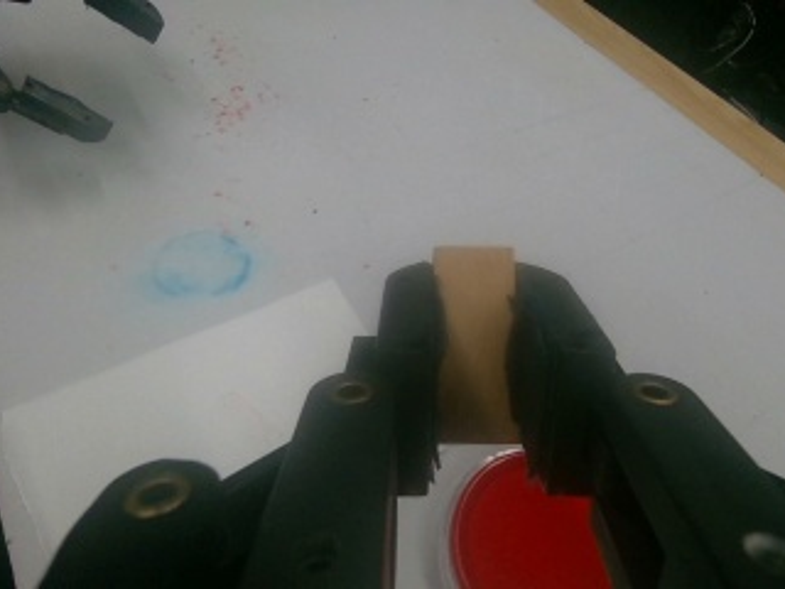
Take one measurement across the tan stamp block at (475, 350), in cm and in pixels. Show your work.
Actual size ≈ 3.6 cm
Endpoints: (474, 246), (477, 442)
Size in pixels = sqrt((477 - 474)^2 + (442 - 246)^2) = 196 px
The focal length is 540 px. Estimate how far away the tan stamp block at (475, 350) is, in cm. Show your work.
Distance = focal length * actual size / size in pixels = 540 * 3.6 / 196 = 9.9 cm
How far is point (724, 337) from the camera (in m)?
0.30
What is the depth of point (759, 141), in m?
0.46
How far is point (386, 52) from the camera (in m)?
0.43
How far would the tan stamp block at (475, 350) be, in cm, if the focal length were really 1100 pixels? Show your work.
Distance = focal length * actual size / size in pixels = 1100 * 3.6 / 196 = 20.2 cm
